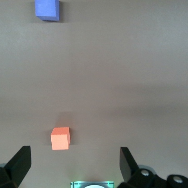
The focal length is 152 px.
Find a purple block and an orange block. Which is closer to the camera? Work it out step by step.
Purple block: pixel (47, 10), depth ≈ 44.2 cm
Orange block: pixel (60, 138), depth ≈ 55.5 cm
Comparison: 44.2 < 55.5
Answer: purple block
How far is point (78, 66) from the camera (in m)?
0.543
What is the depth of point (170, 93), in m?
0.570
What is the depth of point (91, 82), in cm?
55.9
